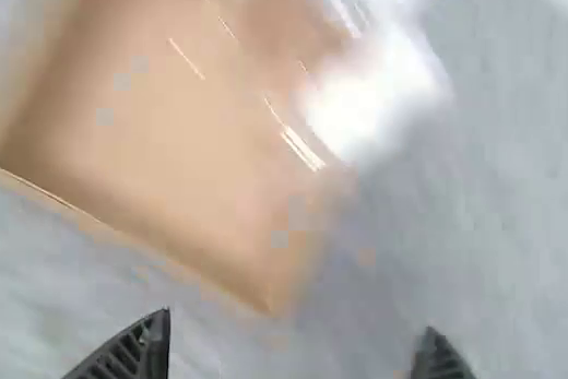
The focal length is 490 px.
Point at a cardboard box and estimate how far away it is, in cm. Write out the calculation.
Pixel: (134, 103)
Edges: (14, 13), (332, 178)
Size in pixels = sqrt((332 - 14)**2 + (178 - 13)**2) = 358 px
Actual size ~ 19.3 cm
Depth = focal length * actual size / size in pixels = 490 * 19.3 / 358 = 26.4 cm
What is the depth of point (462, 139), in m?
0.313
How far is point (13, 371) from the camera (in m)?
0.246
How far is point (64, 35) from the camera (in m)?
0.264
